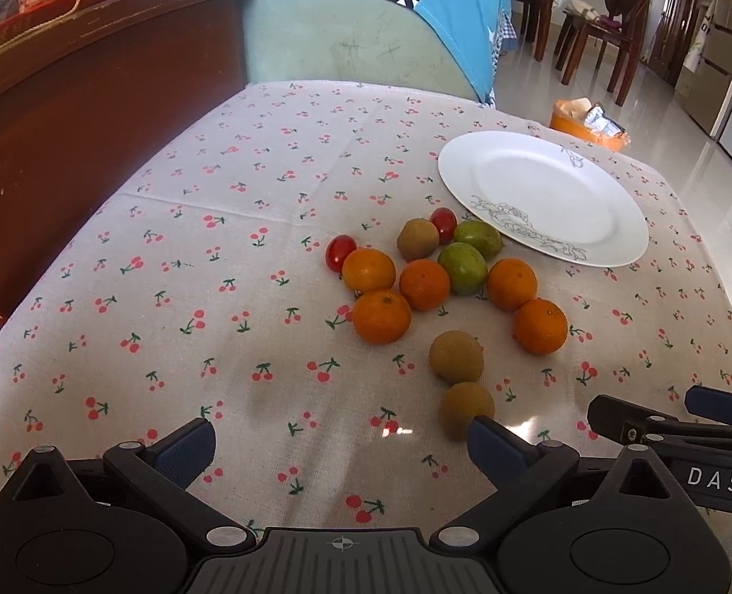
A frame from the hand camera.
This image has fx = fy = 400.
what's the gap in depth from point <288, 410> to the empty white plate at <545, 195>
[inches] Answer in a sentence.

Taking point <288, 410> as the reference, the empty white plate at <545, 195> is farther away by 5.4in.

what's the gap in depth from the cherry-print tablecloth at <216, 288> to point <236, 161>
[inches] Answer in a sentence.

Taking the cherry-print tablecloth at <216, 288> as the reference, point <236, 161> is farther away by 3.7in.

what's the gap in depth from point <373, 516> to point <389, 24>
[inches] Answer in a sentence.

Taking point <373, 516> as the reference, point <389, 24> is farther away by 9.3in.

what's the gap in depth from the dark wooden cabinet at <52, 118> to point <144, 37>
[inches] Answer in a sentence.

Taking the dark wooden cabinet at <52, 118> as the reference, point <144, 37> is farther away by 2.2in.

